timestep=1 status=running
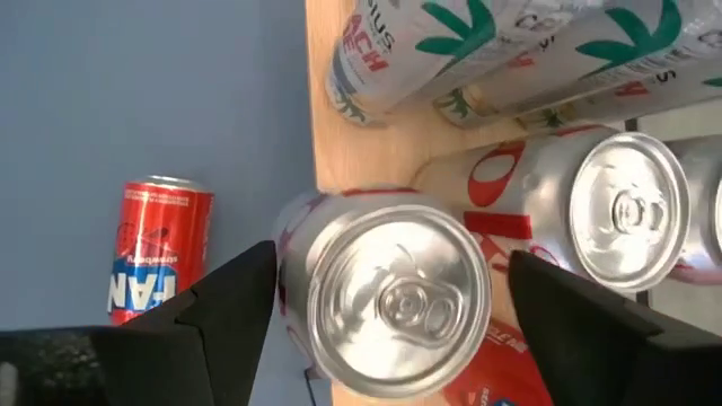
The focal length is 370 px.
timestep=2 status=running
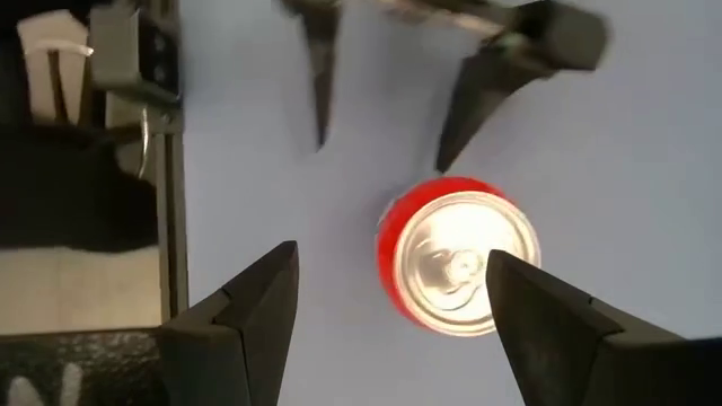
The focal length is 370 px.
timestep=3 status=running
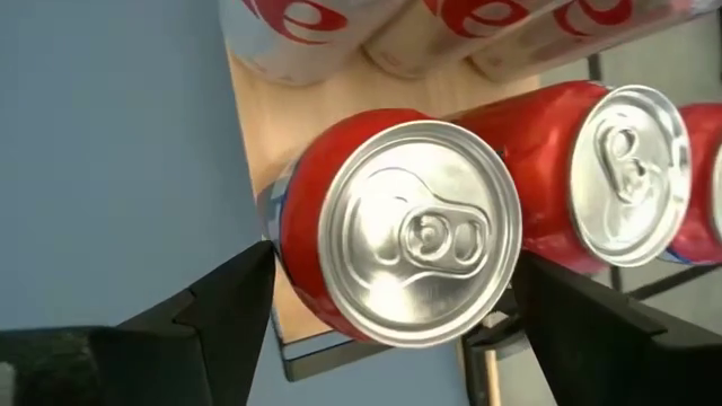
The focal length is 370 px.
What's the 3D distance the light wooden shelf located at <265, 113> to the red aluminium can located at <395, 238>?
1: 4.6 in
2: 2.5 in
1

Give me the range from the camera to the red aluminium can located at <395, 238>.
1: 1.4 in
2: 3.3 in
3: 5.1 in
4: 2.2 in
2

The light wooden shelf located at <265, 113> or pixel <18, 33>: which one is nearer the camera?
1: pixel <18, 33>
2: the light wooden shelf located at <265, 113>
2

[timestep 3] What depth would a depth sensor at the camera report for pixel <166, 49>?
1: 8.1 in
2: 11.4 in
2

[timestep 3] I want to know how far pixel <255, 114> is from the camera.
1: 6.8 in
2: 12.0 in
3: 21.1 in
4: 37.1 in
1

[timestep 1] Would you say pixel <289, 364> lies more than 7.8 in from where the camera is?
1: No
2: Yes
2

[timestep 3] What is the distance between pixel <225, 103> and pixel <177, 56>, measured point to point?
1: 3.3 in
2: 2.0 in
2

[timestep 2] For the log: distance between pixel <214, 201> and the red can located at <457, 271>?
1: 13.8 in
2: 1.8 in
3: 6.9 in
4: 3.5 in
3

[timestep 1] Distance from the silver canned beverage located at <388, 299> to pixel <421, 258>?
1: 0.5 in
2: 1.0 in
1

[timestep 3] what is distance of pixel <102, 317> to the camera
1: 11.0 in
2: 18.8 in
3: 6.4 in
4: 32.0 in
1

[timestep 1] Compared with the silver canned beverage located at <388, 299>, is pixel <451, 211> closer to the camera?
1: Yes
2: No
2

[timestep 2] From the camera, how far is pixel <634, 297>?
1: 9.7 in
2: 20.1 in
1

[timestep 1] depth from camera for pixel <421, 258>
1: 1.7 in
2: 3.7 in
2

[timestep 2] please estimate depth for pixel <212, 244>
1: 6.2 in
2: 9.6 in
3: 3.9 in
2

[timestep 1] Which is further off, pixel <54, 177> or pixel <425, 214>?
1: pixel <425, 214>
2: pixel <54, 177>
2

